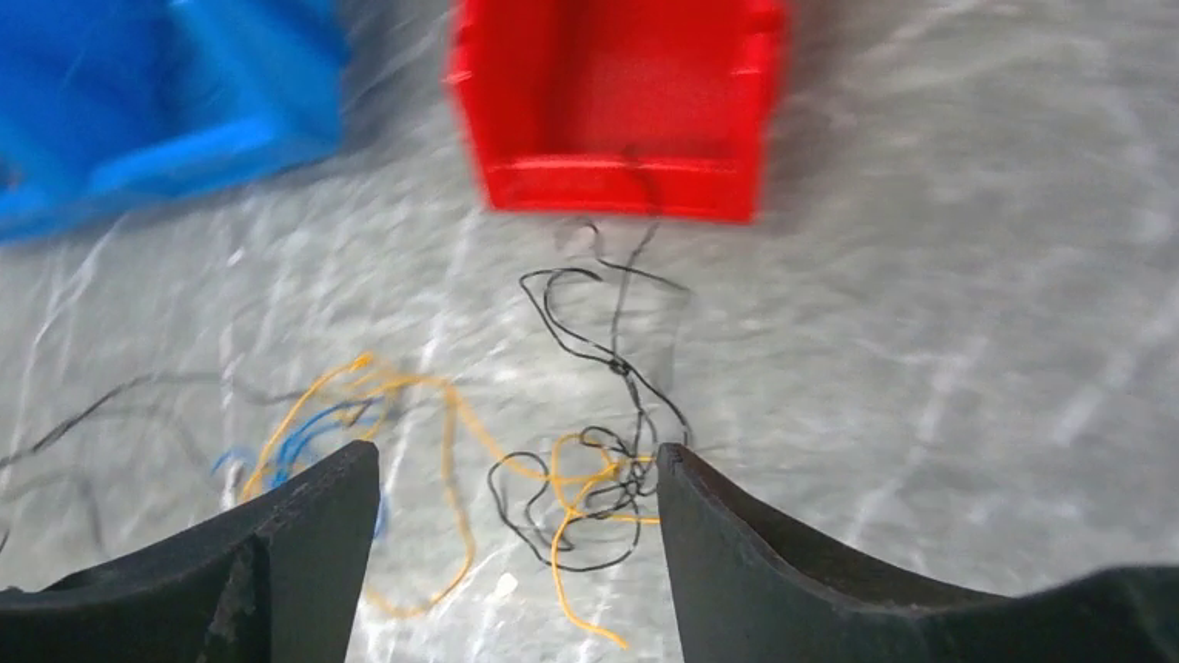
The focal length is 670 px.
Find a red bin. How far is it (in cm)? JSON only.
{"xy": [606, 85], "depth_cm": 31.9}
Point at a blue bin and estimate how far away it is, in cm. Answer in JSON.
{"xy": [71, 111], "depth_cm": 35.3}
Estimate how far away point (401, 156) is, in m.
0.357
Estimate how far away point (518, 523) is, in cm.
33.2
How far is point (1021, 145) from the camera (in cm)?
26.6
